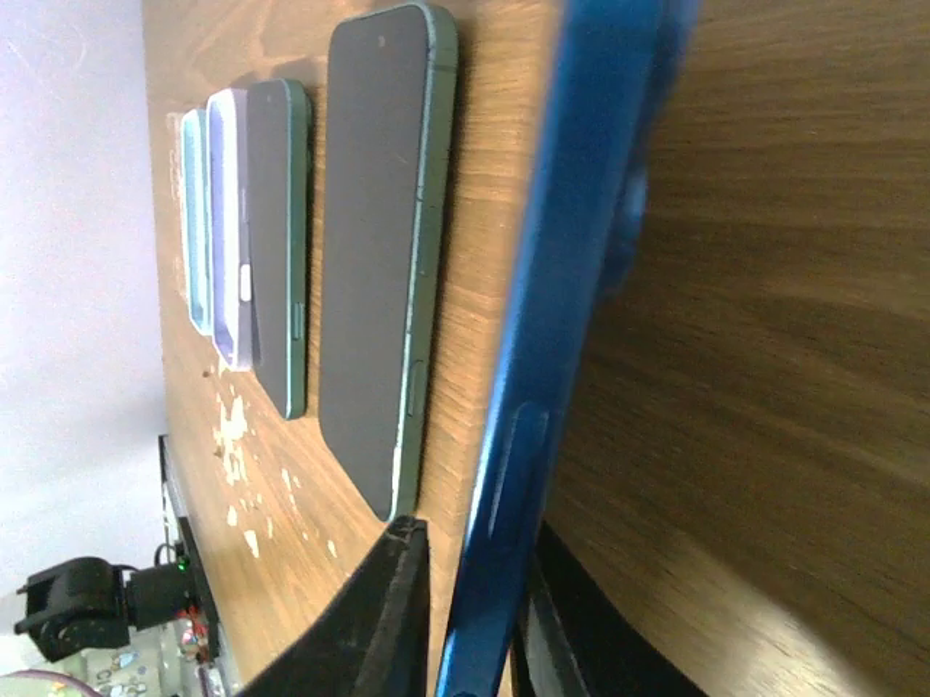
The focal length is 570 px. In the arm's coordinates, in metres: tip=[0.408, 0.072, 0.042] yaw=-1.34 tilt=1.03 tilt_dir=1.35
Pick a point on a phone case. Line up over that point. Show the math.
Phone case: at (237, 337)
Going straight down, the gripper lands at: (597, 509)
Offset right in the picture ≈ -0.249 m
Offset up in the picture ≈ 0.027 m
Picture right, in the arm's axes = (cos(yaw), sin(yaw)) = (cos(-1.34), sin(-1.34)) = (0.229, -0.973)
Picture up, in the arm's axes = (-sin(yaw), cos(yaw)) = (0.973, 0.229)
Move = offset right × picture right + offset up × picture up = -0.249 × (0.229, -0.973) + 0.027 × (0.973, 0.229) = (-0.031, 0.248) m
Target = tip + move = (0.408, 0.072) + (-0.031, 0.248) = (0.377, 0.320) m
Length of the move = √((-0.031)² + 0.248²) = 0.250 m
Lined up before the move (within 0.02 m)? 0.250 ≥ 0.02, so no
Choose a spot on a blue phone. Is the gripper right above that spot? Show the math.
Blue phone: at (618, 51)
Going straight down, the gripper lands at: (597, 509)
Offset right in the picture ≈ 0.035 m
Offset up in the picture ≈ 0.067 m
Picture right, in the arm's axes = (cos(yaw), sin(yaw)) = (cos(-1.34), sin(-1.34)) = (0.229, -0.973)
Picture up, in the arm's axes = (-sin(yaw), cos(yaw)) = (0.973, 0.229)
Move = offset right × picture right + offset up × picture up = 0.035 × (0.229, -0.973) + 0.067 × (0.973, 0.229) = (0.073, -0.019) m
Target = tip + move = (0.408, 0.072) + (0.073, -0.019) = (0.481, 0.053) m
Length of the move = √(0.073² + (-0.019)²) = 0.075 m
Lined up (within 0.02 m)? 0.075 ≥ 0.02, so no
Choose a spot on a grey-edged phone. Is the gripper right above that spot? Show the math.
Grey-edged phone: at (276, 102)
Going straight down, the gripper lands at: (597, 509)
Offset right in the picture ≈ -0.156 m
Offset up in the picture ≈ 0.123 m
Picture right, in the arm's axes = (cos(yaw), sin(yaw)) = (cos(-1.34), sin(-1.34)) = (0.229, -0.973)
Picture up, in the arm's axes = (-sin(yaw), cos(yaw)) = (0.973, 0.229)
Move = offset right × picture right + offset up × picture up = -0.156 × (0.229, -0.973) + 0.123 × (0.973, 0.229) = (0.084, 0.180) m
Target = tip + move = (0.408, 0.072) + (0.084, 0.180) = (0.492, 0.252) m
Length of the move = √(0.084² + 0.180²) = 0.199 m
Lined up (within 0.02 m)? 0.199 ≥ 0.02, so no
